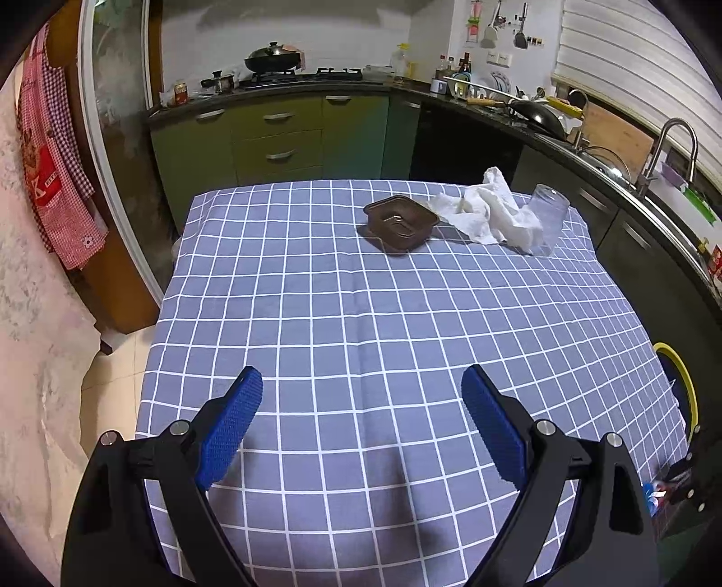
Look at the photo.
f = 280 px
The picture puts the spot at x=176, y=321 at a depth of 8 in.
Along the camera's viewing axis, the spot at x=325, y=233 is 12 in out.
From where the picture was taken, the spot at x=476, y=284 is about 10 in away.
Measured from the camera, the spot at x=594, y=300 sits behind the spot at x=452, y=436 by 4 in.
